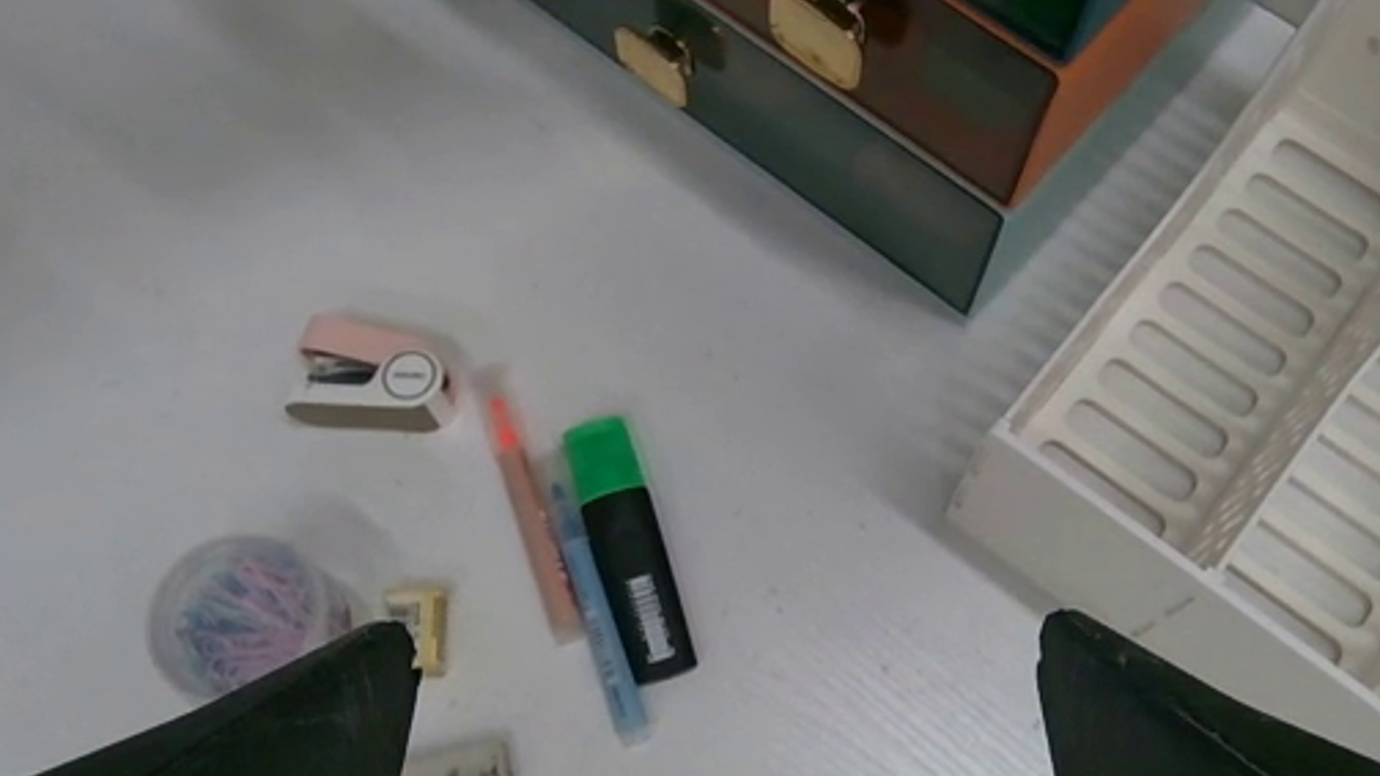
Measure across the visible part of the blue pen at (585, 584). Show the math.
Real size ≈ 10.6 cm
Endpoints: (552, 484), (637, 741)
Size in the image = sqrt((637 - 552)^2 + (741 - 484)^2) = 271 px
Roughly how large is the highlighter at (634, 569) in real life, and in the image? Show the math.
Real size ≈ 10.3 cm
Endpoints: (590, 424), (668, 676)
Size in the image = sqrt((668 - 590)^2 + (676 - 424)^2) = 264 px
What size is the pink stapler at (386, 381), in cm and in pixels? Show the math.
Real size ≈ 6.1 cm
Endpoints: (309, 365), (454, 396)
Size in the image = sqrt((454 - 309)^2 + (396 - 365)^2) = 148 px
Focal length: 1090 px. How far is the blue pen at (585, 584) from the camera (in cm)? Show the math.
Depth = focal length * real size / size in the image = 1090 * 10.6 / 271 = 42.6 cm
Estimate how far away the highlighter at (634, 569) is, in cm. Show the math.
Depth = focal length * real size / size in the image = 1090 * 10.3 / 264 = 42.5 cm
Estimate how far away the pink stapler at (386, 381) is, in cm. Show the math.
Depth = focal length * real size / size in the image = 1090 * 6.1 / 148 = 44.9 cm
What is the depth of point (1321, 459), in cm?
43.4
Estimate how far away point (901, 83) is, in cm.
36.6
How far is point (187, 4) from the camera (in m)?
0.512
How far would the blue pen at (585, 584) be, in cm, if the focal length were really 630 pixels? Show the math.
Depth = focal length * real size / size in the image = 630 * 10.6 / 271 = 24.6 cm
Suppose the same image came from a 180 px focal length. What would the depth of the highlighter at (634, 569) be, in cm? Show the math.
Depth = focal length * real size / size in the image = 180 * 10.3 / 264 = 7.0 cm
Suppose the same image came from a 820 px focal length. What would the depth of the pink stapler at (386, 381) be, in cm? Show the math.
Depth = focal length * real size / size in the image = 820 * 6.1 / 148 = 33.8 cm
